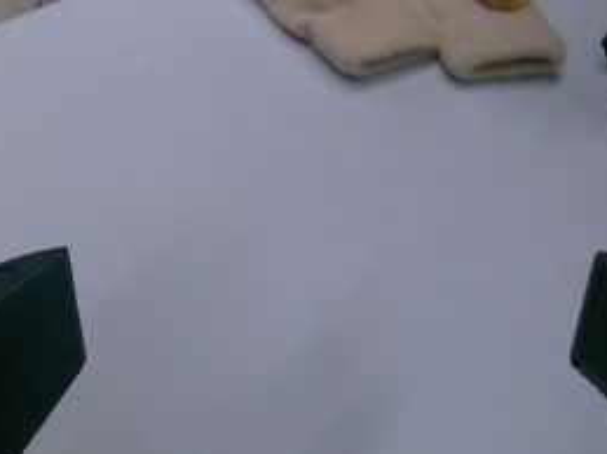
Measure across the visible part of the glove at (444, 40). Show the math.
Real size ≈ 15.9 cm
Opposite edges: (308, 40), (561, 40)
Size in the image = 561 - 308 = 253 px
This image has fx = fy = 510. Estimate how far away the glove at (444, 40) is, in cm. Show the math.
Depth = focal length × real size / size in the image = 510 × 15.9 / 253 = 32.1 cm
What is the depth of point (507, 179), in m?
0.272
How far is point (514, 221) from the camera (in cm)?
25.4
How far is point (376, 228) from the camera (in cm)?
25.3
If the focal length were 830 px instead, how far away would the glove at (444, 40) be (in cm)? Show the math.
Depth = focal length × real size / size in the image = 830 × 15.9 / 253 = 52.2 cm
